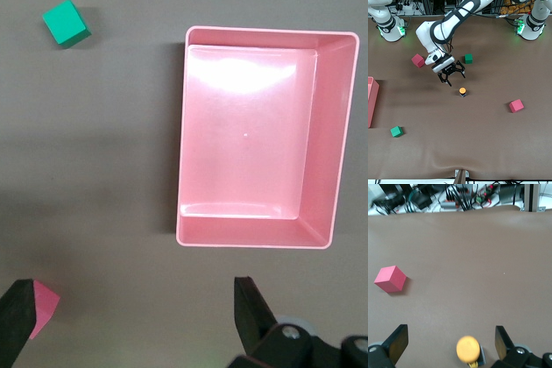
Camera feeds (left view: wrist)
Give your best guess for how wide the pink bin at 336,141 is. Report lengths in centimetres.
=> Roughly 25.5cm.
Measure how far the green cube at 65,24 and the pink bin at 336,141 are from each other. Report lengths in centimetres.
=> Roughly 44.3cm.
